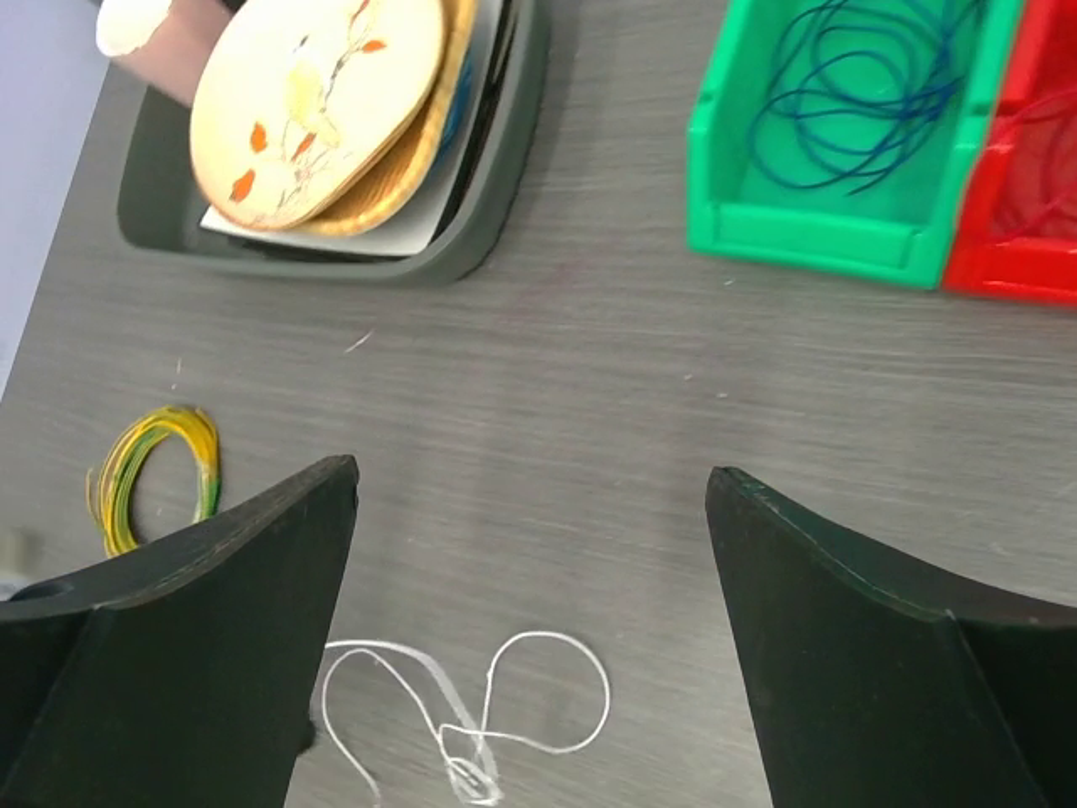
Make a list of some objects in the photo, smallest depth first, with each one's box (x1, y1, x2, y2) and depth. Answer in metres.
green plastic bin: [687, 0, 1023, 288], 0.292 m
red plastic bin: [942, 0, 1077, 306], 0.305 m
red cord: [989, 88, 1077, 242], 0.310 m
blue cord: [749, 0, 986, 195], 0.343 m
white string: [320, 631, 613, 808], 0.367 m
oval wooden box: [190, 0, 446, 229], 0.434 m
yellow green wire coil: [86, 407, 220, 557], 0.521 m
gray plastic bin: [118, 0, 550, 286], 0.542 m

